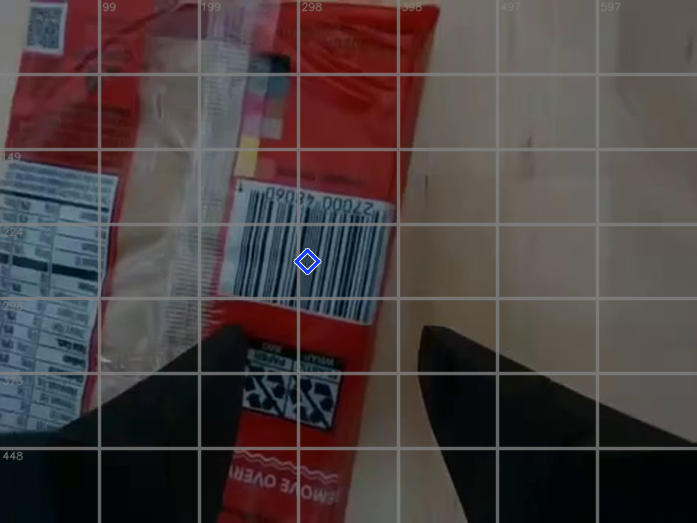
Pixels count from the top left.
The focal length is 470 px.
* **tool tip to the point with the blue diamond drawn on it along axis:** 6 mm
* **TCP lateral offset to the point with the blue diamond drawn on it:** left: 7 mm
